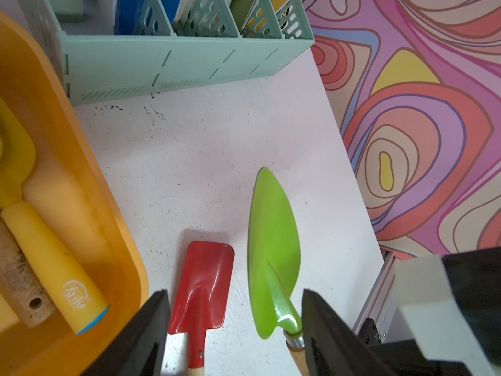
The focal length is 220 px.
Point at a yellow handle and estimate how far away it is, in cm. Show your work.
Position in the image: (74, 292)
Endpoints: (14, 204), (95, 324)
Apparent span = sqrt((95 - 14)^2 + (324 - 204)^2) = 145 px
Real span: about 10.1 cm
Distance = focal length * real span / apparent span = 220 * 10.1 / 145 = 15.3 cm
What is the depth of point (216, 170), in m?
0.295
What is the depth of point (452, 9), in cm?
37.4
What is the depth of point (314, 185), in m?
0.422
